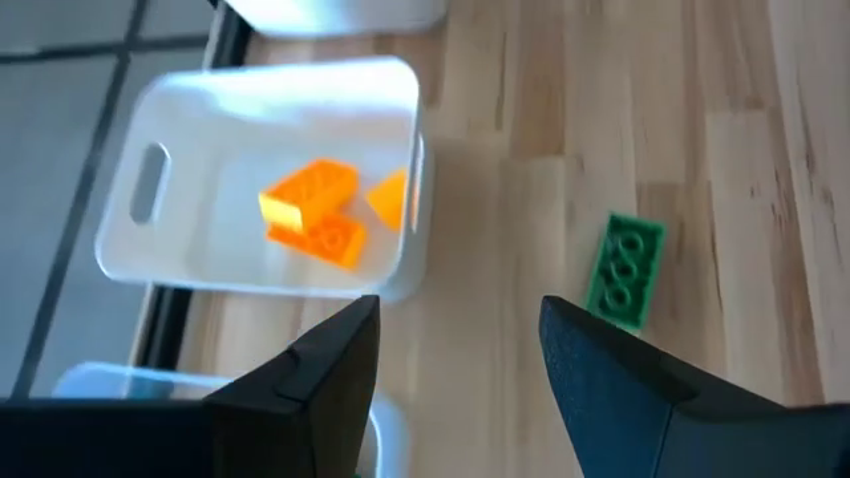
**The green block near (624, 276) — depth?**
The depth is 0.249 m.

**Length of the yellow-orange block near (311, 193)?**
My estimate is 0.071 m.

